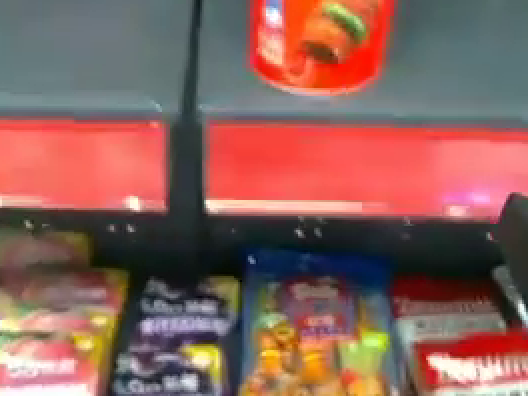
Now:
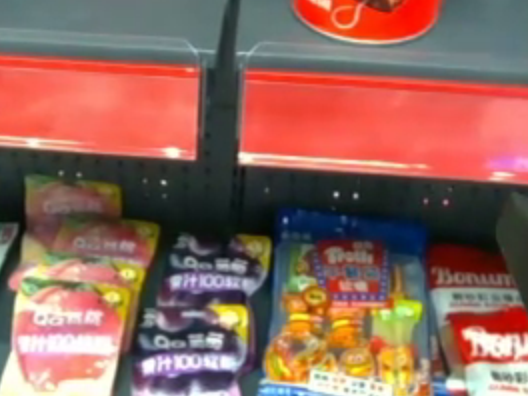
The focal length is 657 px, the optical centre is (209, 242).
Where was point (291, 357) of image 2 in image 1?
[264, 393]
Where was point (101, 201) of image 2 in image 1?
[69, 250]
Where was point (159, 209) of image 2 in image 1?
[127, 257]
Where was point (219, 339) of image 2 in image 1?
[192, 380]
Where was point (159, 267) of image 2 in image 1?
[130, 312]
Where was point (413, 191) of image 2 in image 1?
[371, 227]
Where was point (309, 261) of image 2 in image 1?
[276, 298]
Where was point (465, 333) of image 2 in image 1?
[430, 359]
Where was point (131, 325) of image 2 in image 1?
[105, 371]
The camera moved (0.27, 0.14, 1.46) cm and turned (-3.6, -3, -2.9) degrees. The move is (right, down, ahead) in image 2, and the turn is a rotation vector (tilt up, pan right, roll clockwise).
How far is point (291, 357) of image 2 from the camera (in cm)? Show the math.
In image 1: (264, 393)
Lens distortion: small
With the camera's turn undone = (264, 393) rotated by (3.6, 3, 2.9) degrees = (291, 354)
Disparity in y = 354 - 357 = -3 px, too small to triangulate
Depth by eye: about 60.8 cm
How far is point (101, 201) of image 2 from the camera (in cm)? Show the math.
In image 1: (69, 250)
Lens distortion: small
With the camera's turn undone = (69, 250) rotated by (3.6, 3, 2.9) degrees = (105, 203)
Disparity in x = 105 - 101 = 4 px, too small to triangulate
Depth by eye: about 74.5 cm
